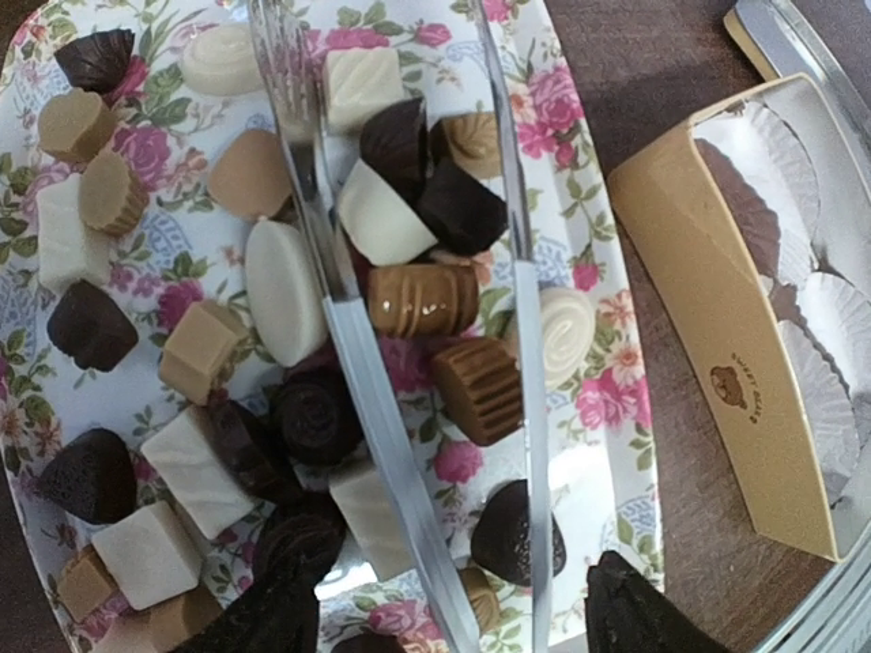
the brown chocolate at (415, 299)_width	1.9 cm
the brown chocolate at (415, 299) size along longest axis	3.0 cm
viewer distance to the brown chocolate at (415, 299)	12.1 cm
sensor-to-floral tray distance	12.5 cm
